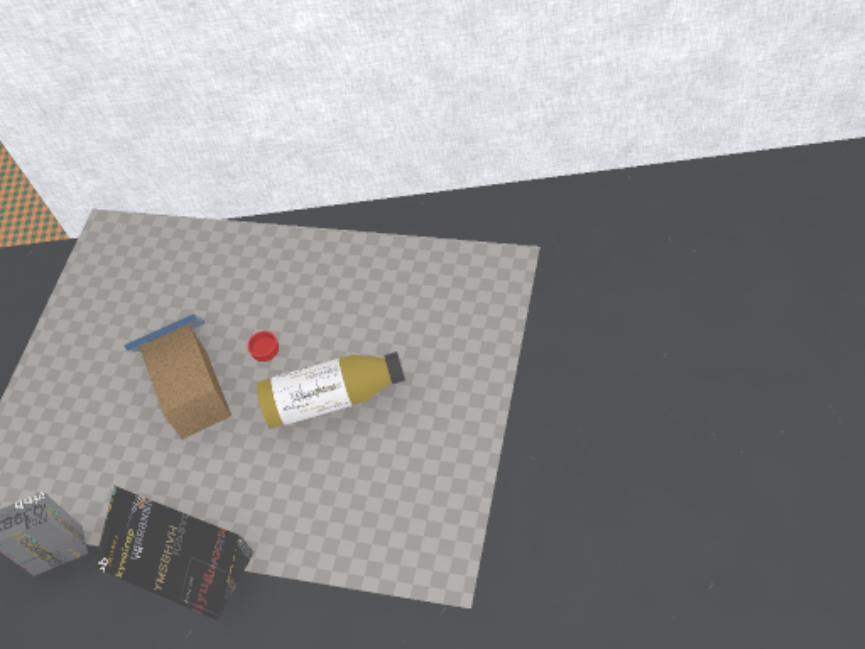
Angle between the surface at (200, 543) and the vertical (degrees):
58
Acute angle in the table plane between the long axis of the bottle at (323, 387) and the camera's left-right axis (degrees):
14
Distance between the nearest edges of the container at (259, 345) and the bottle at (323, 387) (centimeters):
4.1
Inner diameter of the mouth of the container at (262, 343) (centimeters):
2.8
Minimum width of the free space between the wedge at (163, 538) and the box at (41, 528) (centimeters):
1.2
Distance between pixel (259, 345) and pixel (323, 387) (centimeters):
12.2
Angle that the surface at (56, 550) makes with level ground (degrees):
90
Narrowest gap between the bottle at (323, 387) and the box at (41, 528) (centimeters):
20.1
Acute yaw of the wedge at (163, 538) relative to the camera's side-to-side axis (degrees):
24
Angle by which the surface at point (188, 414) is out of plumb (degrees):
0
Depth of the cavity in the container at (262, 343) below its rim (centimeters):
1.0
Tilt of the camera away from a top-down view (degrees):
34
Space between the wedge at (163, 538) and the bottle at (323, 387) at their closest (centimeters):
11.1
